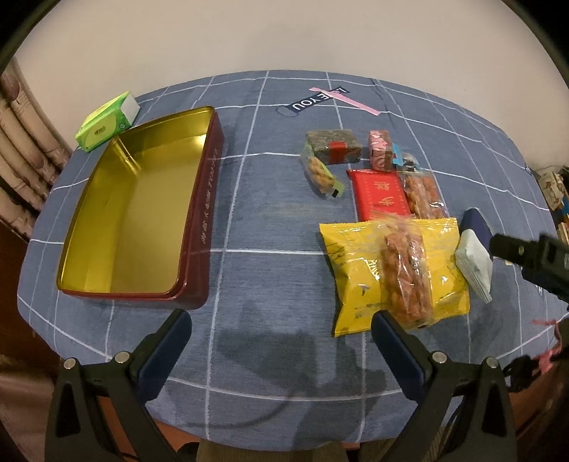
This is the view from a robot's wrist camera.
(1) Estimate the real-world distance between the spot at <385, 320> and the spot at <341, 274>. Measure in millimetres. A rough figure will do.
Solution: 82 millimetres
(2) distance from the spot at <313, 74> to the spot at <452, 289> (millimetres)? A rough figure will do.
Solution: 463 millimetres
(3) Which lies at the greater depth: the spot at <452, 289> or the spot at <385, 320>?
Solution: The spot at <452, 289>
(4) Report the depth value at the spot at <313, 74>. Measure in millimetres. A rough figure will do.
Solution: 359 millimetres
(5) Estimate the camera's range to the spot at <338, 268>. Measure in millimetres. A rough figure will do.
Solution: 174 millimetres
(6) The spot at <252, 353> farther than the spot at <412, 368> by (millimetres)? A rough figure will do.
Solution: 100 millimetres
